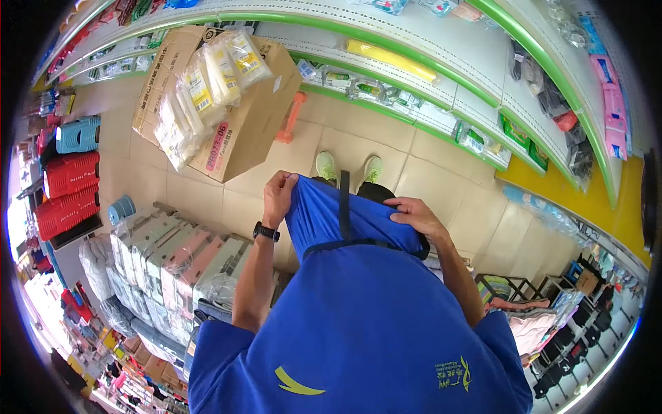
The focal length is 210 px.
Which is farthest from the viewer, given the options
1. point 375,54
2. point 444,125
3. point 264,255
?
point 444,125

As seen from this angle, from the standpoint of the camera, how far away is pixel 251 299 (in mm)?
383

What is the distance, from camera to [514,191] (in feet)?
4.408

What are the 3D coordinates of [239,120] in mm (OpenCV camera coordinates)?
(-255, -219, 491)

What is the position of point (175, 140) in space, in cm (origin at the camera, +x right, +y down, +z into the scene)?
(-41.0, -16.2, 41.0)

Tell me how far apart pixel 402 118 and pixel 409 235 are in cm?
97.5

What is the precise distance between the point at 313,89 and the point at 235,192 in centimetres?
92.6

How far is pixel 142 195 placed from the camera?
55.68 inches

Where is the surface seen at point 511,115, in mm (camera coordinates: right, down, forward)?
(610, -305, 495)

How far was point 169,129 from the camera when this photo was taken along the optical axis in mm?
421

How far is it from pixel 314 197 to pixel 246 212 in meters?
1.137

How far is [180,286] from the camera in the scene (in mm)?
989

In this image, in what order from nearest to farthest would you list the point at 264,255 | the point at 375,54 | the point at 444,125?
the point at 264,255, the point at 375,54, the point at 444,125

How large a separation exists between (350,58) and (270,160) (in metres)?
0.932

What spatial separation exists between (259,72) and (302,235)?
41.4 centimetres

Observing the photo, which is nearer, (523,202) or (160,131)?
(160,131)

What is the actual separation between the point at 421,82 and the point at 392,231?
0.683m

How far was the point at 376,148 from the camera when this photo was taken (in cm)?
140.1

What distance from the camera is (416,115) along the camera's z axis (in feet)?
3.837

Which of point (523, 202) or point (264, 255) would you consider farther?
point (523, 202)

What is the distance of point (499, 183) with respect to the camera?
1.610m

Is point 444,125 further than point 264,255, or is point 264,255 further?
point 444,125

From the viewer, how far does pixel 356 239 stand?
0.425m
